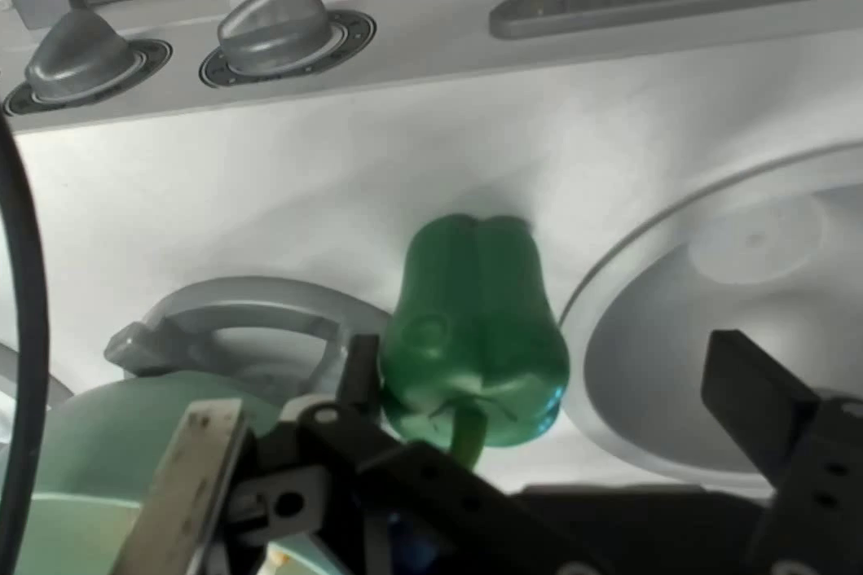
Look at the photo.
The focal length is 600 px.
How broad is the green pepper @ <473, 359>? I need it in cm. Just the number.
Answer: 4.2
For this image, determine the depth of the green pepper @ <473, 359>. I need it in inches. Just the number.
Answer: 5.2
